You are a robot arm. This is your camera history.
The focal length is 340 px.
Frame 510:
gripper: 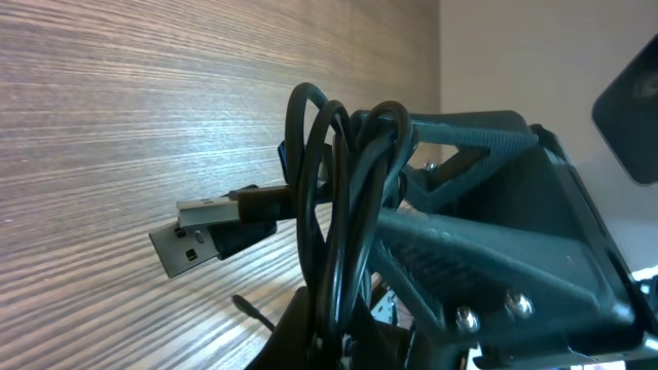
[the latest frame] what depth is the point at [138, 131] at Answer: 22.8 cm
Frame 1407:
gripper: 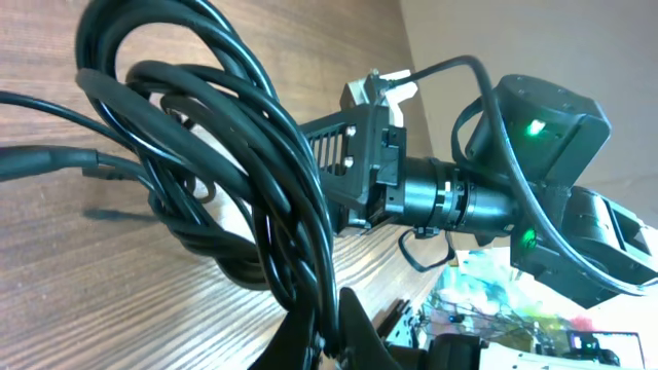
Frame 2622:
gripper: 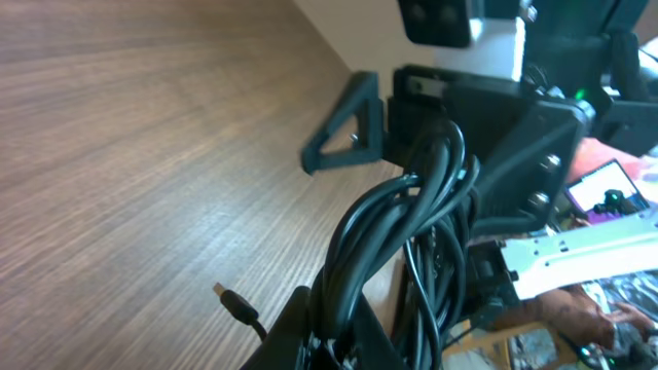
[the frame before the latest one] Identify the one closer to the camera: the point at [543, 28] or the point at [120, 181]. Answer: the point at [120, 181]
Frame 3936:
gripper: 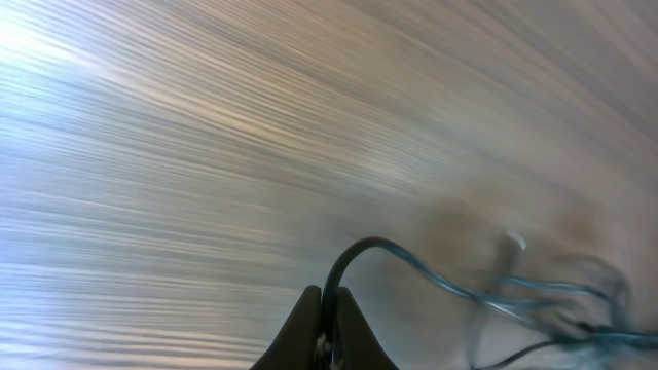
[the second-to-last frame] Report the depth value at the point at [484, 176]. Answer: 14.0 cm
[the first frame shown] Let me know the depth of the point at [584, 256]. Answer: 10.2 cm
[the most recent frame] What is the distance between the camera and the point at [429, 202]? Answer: 25.6 cm
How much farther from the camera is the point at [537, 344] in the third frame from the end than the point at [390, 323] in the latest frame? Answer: 183.8 cm
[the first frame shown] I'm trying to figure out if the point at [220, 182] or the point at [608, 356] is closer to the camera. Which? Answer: the point at [608, 356]
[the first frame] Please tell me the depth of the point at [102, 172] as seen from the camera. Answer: 21.1 cm
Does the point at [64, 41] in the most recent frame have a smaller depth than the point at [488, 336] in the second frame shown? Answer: yes
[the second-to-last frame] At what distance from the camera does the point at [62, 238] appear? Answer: 24.7 cm
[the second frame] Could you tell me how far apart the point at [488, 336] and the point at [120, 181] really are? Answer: 265.1 cm
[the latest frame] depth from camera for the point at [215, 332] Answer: 20.2 cm
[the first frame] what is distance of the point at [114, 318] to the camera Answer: 22.0 cm
